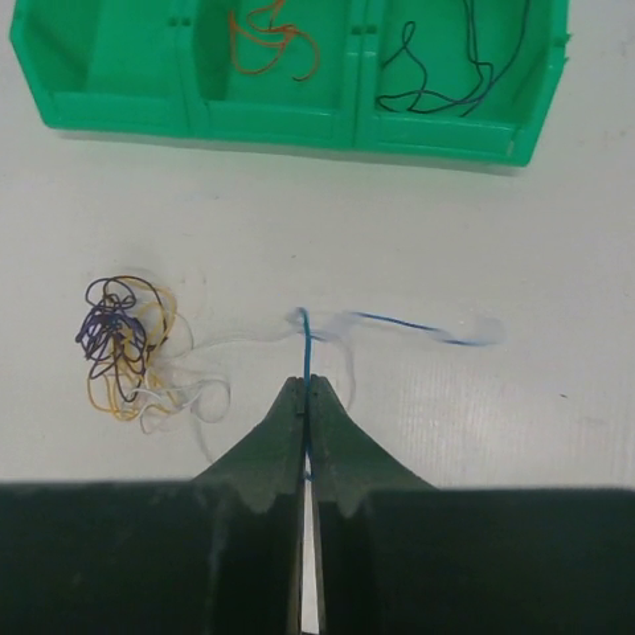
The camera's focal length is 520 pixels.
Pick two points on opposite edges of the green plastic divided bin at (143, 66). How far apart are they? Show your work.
Actual size ~ 36.1 cm
Edge pixels: (29, 82), (557, 82)
Size in the image = 557 - 29 = 528 px
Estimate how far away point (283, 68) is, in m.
0.404
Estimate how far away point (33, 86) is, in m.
0.372
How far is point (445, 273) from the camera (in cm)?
37.3
